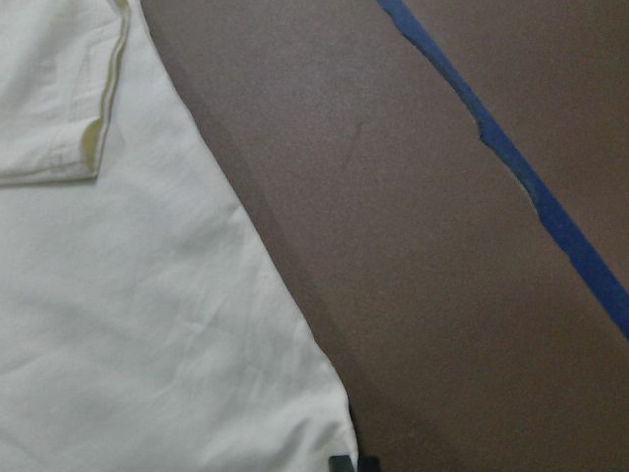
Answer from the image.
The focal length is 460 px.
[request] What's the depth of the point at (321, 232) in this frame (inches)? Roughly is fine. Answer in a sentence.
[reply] The camera is separated from the point at (321, 232) by 8 in.
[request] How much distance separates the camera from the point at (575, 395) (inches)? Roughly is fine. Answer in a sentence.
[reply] The point at (575, 395) appears at a camera distance of 6 in.
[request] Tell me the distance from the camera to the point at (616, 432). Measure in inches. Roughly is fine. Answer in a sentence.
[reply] The point at (616, 432) appears at a camera distance of 6 in.
